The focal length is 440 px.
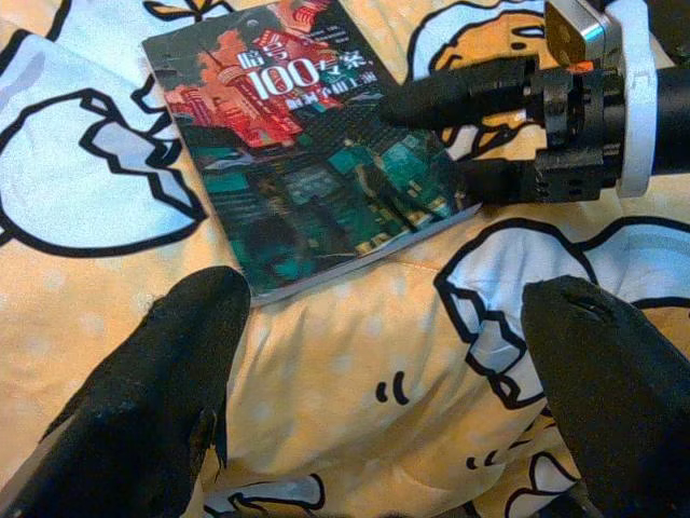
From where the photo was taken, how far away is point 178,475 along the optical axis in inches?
2.69

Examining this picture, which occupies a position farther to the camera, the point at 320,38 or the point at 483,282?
the point at 320,38

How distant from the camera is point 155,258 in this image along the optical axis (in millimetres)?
226

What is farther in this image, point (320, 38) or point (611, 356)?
point (320, 38)

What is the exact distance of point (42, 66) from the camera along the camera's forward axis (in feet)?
0.900

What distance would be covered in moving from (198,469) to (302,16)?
0.311m

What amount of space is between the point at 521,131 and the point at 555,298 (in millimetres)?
237

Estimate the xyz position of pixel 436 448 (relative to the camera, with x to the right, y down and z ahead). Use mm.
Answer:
(64, 137, 318)

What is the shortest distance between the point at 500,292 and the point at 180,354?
0.692 ft

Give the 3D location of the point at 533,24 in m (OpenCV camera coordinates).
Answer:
(0.150, -0.191, 0.353)

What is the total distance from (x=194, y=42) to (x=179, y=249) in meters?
0.153

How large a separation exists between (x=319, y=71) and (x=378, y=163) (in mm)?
81

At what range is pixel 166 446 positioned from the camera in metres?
0.064

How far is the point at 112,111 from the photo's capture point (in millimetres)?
267

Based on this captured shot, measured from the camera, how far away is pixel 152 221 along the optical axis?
0.768 feet

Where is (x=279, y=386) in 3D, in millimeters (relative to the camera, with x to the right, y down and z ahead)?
(-37, 69, 239)

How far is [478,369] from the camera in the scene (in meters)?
0.260

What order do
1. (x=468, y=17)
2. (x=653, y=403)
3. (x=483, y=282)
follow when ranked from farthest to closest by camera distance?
1. (x=468, y=17)
2. (x=483, y=282)
3. (x=653, y=403)

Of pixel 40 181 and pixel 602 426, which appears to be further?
pixel 40 181

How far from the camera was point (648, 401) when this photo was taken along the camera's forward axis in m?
0.062

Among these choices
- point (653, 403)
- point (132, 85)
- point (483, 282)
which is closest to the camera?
point (653, 403)

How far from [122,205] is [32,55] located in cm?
13.2

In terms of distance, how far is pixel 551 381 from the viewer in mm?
88
